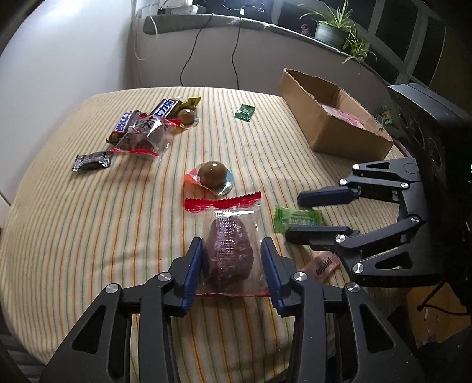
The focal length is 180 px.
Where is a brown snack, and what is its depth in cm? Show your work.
Position in the image: (212, 173)
Edges: (199, 170), (226, 179)
Apparent size = √((226 - 199)² + (179 - 170)²) = 28 px
Physical size ≈ 2.6 cm
Distance = focal length · physical size / apparent size = 180 · 2.6 / 28 = 16.7 cm
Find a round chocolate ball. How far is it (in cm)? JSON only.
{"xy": [185, 115], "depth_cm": 22.5}
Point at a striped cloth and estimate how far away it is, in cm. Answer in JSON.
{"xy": [102, 229], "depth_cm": 12.2}
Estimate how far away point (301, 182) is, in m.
0.193
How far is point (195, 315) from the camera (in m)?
0.100
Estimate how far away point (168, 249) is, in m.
0.125
